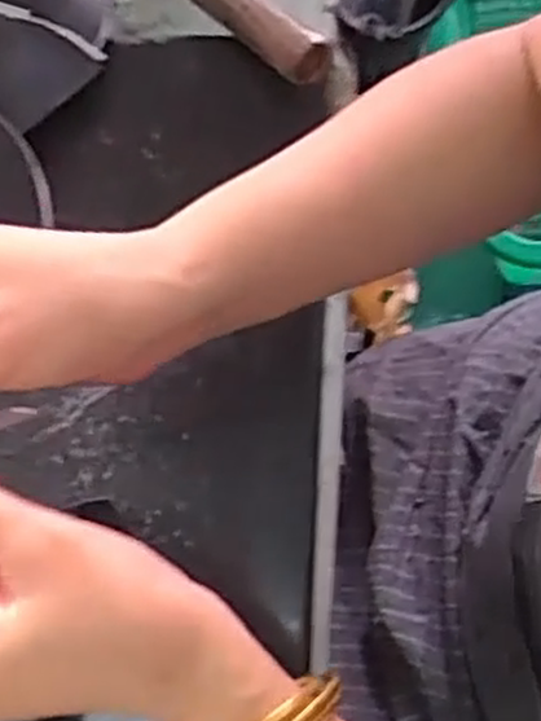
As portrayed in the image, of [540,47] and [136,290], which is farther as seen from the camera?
[540,47]

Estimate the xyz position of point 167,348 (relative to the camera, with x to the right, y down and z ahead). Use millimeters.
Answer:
(-34, -3, 337)

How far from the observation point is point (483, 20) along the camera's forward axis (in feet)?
2.85

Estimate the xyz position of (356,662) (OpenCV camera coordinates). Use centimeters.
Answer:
(4.6, 16.3, 52.3)

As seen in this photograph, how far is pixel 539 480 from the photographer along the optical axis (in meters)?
0.47

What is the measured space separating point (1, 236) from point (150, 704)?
15.1cm

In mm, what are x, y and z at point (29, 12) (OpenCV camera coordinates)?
(-108, -156, 470)

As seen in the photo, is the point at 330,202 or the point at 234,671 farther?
the point at 330,202

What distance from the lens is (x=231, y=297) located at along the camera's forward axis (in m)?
0.35

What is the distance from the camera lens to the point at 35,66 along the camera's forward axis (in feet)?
1.56

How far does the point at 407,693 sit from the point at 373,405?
0.18 meters

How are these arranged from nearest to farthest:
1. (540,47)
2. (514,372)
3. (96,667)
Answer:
(96,667), (540,47), (514,372)

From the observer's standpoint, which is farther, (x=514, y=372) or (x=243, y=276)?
(x=514, y=372)

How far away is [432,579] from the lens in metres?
0.52

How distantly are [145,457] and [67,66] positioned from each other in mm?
187

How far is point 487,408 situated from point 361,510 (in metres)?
0.10

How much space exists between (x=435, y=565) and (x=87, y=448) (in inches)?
7.79

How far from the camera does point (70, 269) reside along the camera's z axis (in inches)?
12.28

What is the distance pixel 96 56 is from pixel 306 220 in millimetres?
180

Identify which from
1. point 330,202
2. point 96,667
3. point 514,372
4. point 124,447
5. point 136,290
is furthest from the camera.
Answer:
point 514,372

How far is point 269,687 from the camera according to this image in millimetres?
295

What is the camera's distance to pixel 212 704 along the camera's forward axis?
0.946ft

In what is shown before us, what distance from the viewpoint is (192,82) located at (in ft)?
1.63
